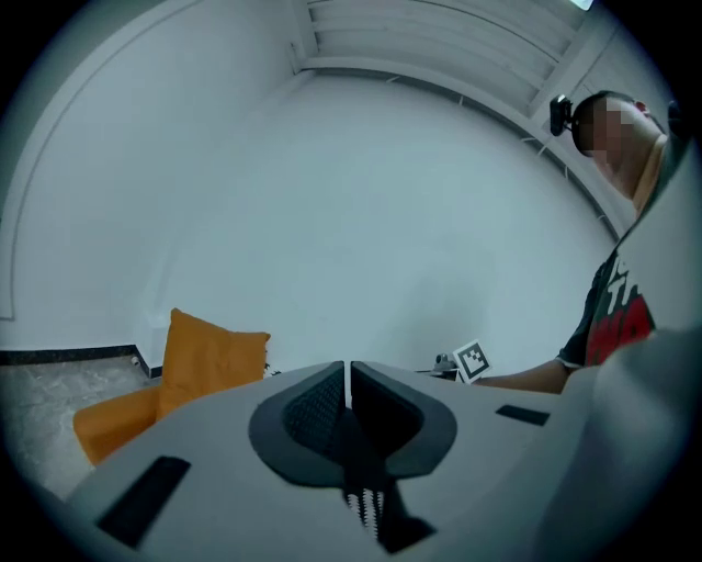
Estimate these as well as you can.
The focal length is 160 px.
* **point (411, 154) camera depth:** 66 centimeters.
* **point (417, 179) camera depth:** 65 centimeters.
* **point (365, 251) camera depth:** 64 centimeters.
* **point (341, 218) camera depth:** 66 centimeters.
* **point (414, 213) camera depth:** 64 centimeters.
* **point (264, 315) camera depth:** 63 centimeters.
